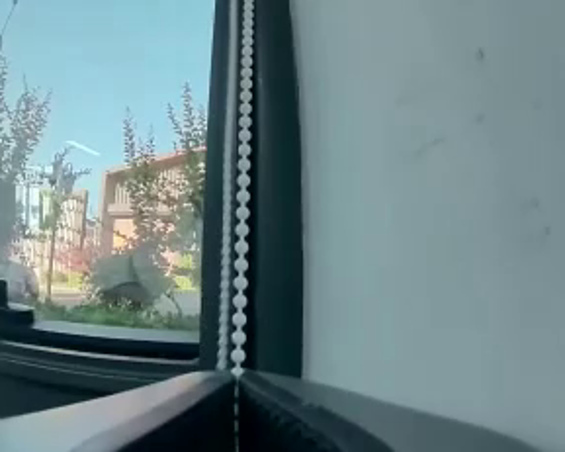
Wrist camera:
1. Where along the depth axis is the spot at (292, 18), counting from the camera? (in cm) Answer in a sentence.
In camera coordinates, the spot at (292, 18) has a depth of 25 centimeters.
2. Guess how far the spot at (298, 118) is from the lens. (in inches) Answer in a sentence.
The camera is separated from the spot at (298, 118) by 9 inches.
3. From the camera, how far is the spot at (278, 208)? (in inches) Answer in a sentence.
From the viewpoint of this photo, the spot at (278, 208) is 9 inches away.
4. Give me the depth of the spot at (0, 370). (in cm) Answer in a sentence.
Looking through the camera, the spot at (0, 370) is about 21 centimeters away.
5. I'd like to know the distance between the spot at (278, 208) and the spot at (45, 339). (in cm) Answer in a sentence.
Going straight from the spot at (278, 208) to the spot at (45, 339) covers 35 centimeters.
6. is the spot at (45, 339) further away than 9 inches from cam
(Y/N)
Y
